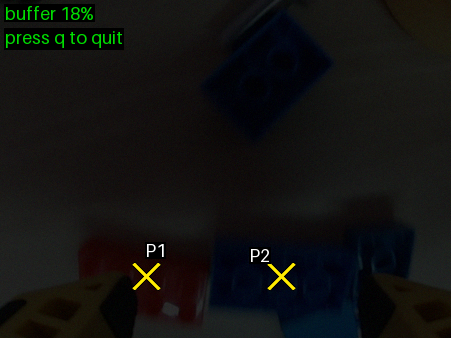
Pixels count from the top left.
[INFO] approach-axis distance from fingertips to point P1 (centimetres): 3.0
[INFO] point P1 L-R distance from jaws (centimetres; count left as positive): +4.7
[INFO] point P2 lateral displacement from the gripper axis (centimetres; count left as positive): -1.4
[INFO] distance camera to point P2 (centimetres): 13.4
